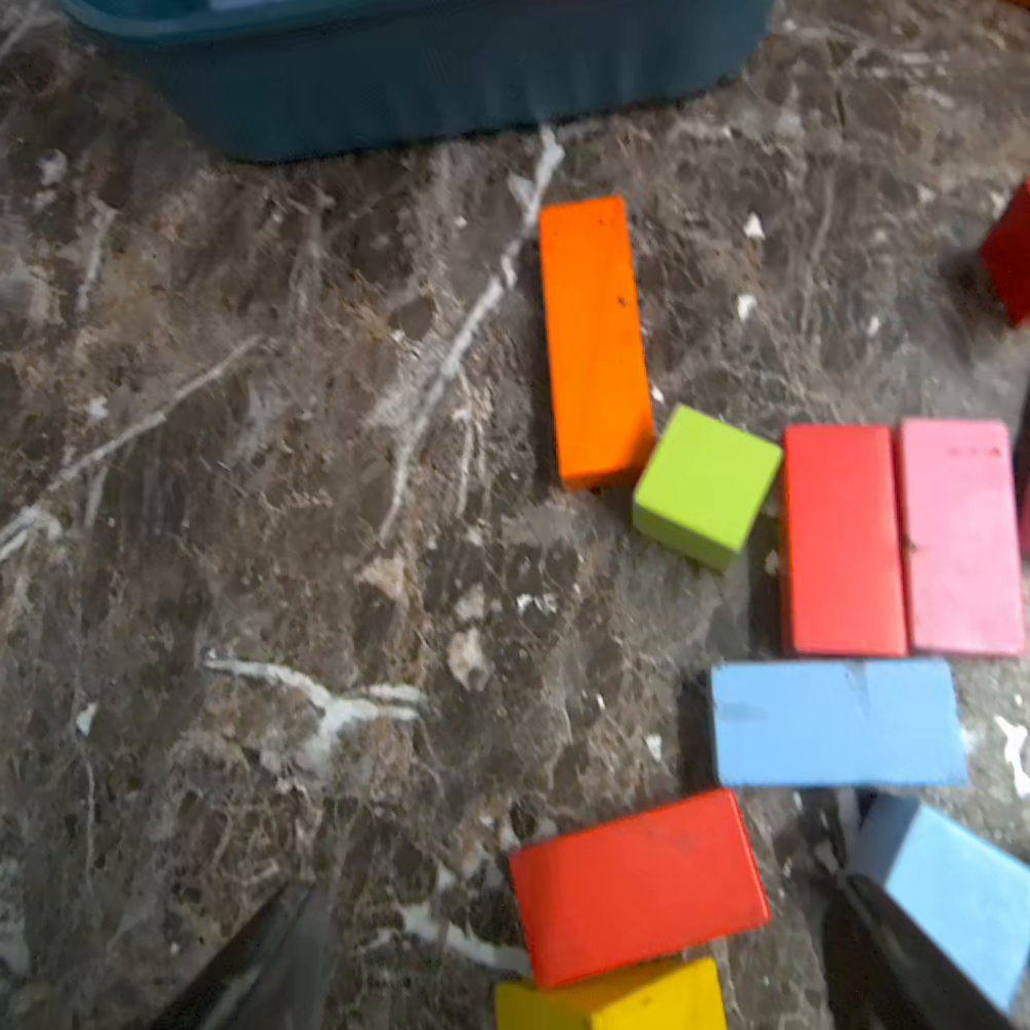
Q: The red block at (633, 889): how long? Use cm. Reply in plain English.
A: Based on the photo, the length of the red block at (633, 889) is estimated at 5.9 cm.
Q: What's the end-to-end length of the light blue block at (811, 723)? Use cm. Reply in plain English.
A: The maximum extent of the light blue block at (811, 723) is roughly 6.0 cm.
